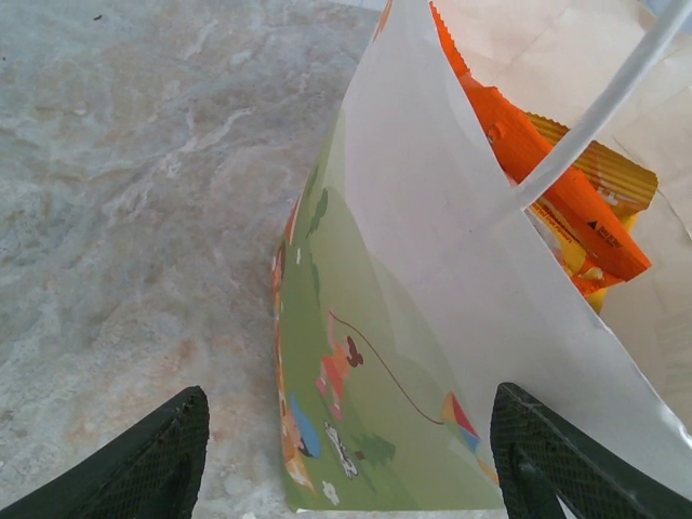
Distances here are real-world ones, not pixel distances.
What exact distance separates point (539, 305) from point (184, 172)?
33.3 centimetres

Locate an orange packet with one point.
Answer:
(568, 211)

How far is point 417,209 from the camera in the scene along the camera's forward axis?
0.11m

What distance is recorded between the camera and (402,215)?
118mm

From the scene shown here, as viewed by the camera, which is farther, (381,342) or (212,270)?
(212,270)

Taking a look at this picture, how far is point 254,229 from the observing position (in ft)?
1.18

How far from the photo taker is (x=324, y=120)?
0.45 meters

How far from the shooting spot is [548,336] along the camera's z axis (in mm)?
87

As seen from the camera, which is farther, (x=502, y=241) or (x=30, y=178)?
(x=30, y=178)

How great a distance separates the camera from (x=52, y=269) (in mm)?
286

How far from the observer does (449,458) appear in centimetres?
12.8

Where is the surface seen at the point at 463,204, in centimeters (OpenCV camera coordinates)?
(2.8, -1.3, 9.9)

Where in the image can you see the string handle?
[606,103]

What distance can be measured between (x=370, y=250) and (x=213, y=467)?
0.705 feet

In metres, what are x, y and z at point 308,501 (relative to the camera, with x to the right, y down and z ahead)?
(-0.021, 0.142, 0.250)

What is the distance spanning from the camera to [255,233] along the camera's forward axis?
0.36 meters

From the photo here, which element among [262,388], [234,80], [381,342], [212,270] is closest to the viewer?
[381,342]

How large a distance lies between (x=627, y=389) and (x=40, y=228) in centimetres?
34.6
